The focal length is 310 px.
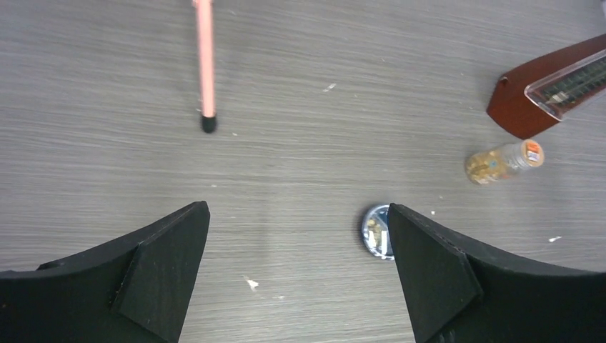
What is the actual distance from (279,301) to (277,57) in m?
0.332

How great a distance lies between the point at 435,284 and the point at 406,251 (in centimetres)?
2.6

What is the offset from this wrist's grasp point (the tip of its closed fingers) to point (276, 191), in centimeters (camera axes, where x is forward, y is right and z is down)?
(25.2, -3.1, 0.7)

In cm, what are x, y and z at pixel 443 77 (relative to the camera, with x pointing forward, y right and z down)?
(52.2, 23.9, -16.1)

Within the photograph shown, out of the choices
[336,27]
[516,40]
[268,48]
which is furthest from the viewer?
[516,40]

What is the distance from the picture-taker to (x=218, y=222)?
1.226 feet

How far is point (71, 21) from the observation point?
385 millimetres

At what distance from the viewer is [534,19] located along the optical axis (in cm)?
62.2

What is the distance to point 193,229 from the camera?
0.129 m

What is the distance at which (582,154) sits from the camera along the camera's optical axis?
568mm

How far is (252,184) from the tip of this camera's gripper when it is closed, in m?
0.254

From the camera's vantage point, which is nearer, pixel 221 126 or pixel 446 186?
pixel 221 126

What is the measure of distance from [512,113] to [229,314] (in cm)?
52.6

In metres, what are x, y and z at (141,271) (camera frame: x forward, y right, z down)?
(0.087, -0.046, 0.028)

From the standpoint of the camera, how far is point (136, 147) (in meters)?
0.369

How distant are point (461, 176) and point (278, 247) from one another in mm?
310

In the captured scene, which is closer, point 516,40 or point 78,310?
point 78,310

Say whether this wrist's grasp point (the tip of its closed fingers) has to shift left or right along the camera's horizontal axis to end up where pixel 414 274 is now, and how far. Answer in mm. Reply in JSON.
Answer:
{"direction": "right", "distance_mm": 45}

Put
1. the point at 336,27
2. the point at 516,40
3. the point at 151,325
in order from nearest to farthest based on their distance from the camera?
1. the point at 151,325
2. the point at 336,27
3. the point at 516,40

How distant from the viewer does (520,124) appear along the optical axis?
513 mm

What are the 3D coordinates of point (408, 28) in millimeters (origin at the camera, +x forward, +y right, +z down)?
(527, 181, -246)

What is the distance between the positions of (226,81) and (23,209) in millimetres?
269

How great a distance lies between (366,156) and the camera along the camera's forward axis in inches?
17.64

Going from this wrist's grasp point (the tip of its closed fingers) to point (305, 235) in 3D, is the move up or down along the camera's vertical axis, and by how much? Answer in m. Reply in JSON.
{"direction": "down", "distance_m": 0.063}

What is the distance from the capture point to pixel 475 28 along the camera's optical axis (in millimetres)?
571

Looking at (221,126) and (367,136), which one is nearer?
(221,126)

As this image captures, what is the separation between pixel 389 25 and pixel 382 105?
15.2 centimetres
